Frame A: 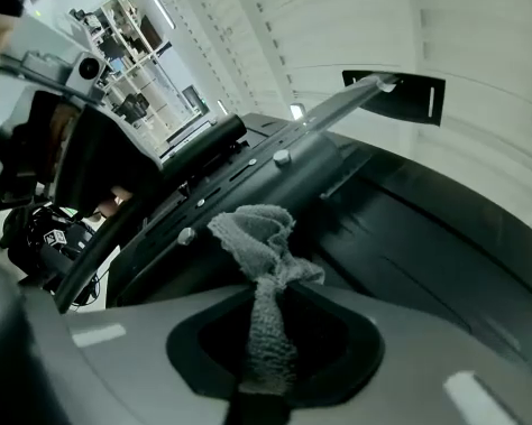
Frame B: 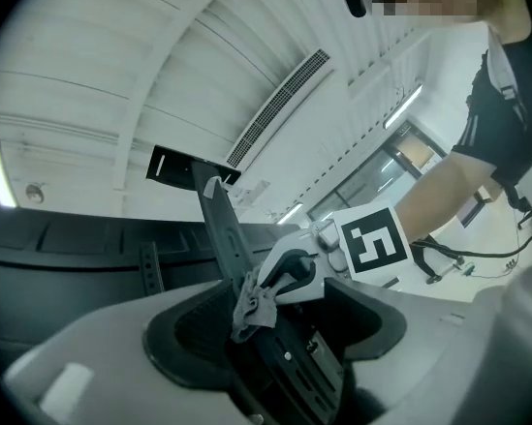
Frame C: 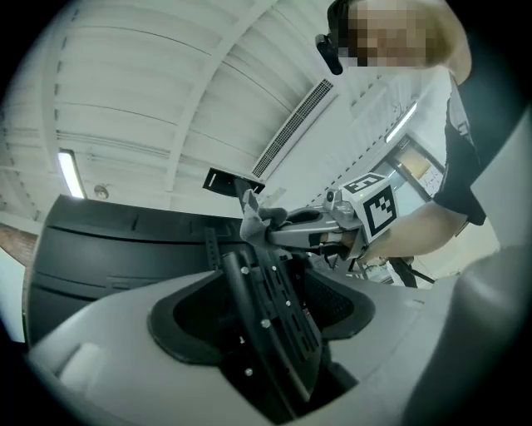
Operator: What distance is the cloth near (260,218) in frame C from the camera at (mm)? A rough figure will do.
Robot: 153 millimeters
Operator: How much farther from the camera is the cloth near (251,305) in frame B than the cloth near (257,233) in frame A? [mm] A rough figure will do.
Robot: 45 millimeters
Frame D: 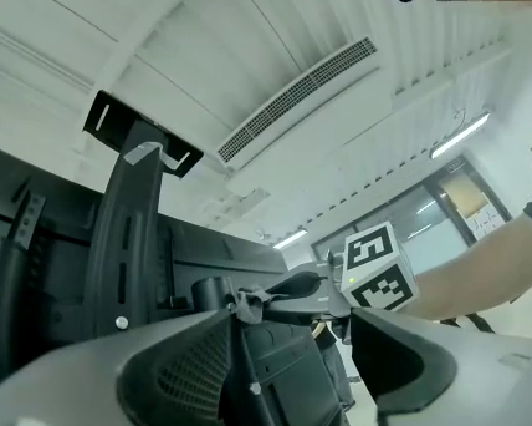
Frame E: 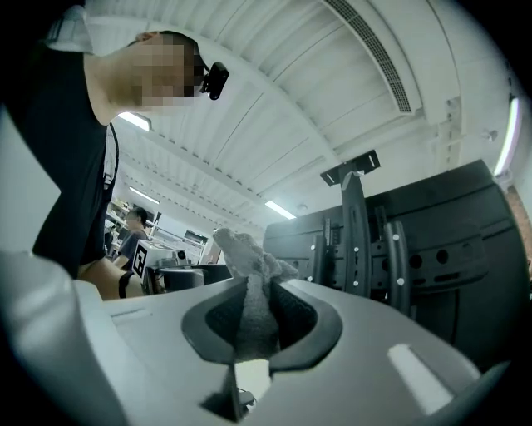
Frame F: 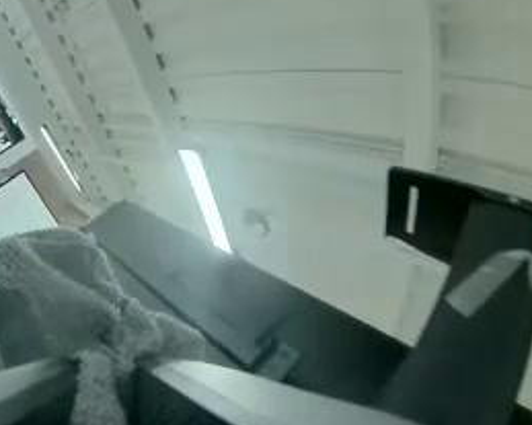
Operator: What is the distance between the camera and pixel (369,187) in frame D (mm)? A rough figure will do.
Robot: 3056 millimeters
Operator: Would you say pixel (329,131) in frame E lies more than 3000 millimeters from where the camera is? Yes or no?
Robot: no
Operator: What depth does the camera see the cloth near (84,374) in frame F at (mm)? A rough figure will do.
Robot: 78 millimeters
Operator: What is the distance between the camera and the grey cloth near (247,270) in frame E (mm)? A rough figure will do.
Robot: 99 millimeters
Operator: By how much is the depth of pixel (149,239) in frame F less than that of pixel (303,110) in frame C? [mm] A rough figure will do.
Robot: 591 millimeters
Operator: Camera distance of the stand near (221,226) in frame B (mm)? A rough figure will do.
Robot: 264 millimeters
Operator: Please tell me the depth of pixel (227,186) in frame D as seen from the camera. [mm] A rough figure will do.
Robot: 1702 millimeters
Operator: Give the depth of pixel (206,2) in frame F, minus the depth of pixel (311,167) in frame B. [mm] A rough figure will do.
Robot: -1259 millimeters
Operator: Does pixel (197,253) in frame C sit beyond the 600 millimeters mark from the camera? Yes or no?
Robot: no
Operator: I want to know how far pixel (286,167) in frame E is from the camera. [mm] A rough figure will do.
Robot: 1909 millimeters
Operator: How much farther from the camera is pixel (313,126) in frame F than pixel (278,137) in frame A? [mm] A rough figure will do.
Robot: 1503 millimeters
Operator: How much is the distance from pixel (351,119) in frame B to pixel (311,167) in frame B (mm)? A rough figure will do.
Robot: 1179 millimeters
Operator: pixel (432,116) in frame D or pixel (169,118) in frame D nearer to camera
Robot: pixel (169,118) in frame D
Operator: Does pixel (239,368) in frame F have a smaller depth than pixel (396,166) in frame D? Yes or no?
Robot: yes
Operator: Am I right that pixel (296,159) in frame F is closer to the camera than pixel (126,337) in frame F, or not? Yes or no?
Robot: no
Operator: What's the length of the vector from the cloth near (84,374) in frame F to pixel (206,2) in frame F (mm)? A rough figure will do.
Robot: 1906 millimeters
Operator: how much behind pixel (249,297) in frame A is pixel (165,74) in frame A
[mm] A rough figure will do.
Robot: 3272 millimeters
